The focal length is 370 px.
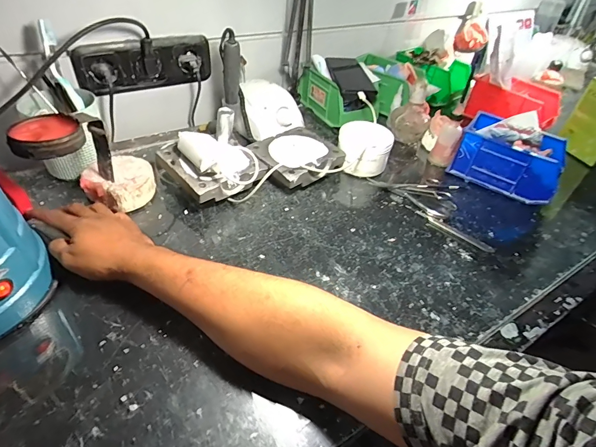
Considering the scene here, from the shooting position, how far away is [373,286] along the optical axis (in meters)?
0.457

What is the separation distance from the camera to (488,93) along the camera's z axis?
79.5 cm

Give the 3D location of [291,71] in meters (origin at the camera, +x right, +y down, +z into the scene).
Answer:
(-0.014, -0.304, 0.733)

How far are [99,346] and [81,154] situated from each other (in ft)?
0.973

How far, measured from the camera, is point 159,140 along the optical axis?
670 millimetres

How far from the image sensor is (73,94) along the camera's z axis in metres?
0.521

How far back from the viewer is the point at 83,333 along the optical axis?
384 mm

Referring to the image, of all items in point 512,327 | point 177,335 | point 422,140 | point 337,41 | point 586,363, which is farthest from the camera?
point 337,41

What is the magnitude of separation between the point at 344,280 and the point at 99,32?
53.2cm

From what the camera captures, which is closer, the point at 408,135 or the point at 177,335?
the point at 177,335

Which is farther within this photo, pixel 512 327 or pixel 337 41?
pixel 337 41

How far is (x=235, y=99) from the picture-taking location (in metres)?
0.653

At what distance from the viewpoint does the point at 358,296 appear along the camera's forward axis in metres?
0.442

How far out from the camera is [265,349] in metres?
0.328

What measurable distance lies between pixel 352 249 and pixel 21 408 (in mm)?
389

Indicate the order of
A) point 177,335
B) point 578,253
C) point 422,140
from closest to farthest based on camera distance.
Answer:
1. point 177,335
2. point 578,253
3. point 422,140

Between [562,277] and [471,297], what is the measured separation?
0.138 meters

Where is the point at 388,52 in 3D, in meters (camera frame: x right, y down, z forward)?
(0.226, -0.427, 0.917)

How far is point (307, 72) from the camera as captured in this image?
780mm

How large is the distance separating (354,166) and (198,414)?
43.2 cm

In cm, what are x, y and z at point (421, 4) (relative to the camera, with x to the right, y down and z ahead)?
(29.0, -51.4, 86.2)

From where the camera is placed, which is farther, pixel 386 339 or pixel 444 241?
pixel 444 241

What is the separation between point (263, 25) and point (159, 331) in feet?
2.131
